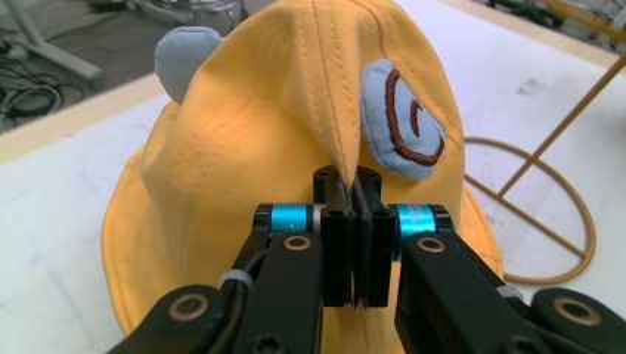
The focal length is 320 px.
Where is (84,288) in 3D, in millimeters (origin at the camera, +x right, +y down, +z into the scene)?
(-161, 78, 223)

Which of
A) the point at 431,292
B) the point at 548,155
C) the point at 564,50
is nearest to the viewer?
the point at 431,292

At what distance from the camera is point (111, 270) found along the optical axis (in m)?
0.197

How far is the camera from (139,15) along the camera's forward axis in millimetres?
1737

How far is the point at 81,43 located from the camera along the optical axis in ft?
5.025

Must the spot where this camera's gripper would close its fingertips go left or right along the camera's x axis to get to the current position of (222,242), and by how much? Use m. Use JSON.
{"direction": "left", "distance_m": 0.047}

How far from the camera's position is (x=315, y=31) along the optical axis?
0.113 metres

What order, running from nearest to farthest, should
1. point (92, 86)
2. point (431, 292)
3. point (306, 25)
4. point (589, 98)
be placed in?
point (431, 292) < point (306, 25) < point (589, 98) < point (92, 86)

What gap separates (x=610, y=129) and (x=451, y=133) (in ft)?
1.196

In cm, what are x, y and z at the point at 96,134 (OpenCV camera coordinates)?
(-21.5, -4.2, 31.6)

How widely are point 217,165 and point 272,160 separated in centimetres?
2.1

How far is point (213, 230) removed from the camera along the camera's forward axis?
13.0 centimetres

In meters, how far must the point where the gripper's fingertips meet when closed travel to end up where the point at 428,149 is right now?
0.049

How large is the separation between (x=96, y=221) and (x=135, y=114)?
0.133 m

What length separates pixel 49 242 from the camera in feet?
0.798

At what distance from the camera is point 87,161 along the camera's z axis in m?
0.295

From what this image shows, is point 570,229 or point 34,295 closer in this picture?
point 34,295

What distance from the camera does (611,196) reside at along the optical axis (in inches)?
12.16

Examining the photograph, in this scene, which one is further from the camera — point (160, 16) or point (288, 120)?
point (160, 16)

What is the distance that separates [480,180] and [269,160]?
0.256 m

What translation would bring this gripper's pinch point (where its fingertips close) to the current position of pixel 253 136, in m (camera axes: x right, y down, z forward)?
(-0.034, -0.024, 0.019)

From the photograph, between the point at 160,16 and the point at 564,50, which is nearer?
the point at 564,50

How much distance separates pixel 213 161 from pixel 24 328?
0.652ft

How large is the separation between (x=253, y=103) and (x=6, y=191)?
270mm

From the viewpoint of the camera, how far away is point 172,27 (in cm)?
168.0

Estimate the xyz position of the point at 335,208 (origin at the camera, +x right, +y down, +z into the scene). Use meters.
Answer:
(0.006, 0.008, 0.084)

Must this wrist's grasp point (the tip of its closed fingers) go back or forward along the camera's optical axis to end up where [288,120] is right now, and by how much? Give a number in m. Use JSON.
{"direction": "forward", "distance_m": 0.019}
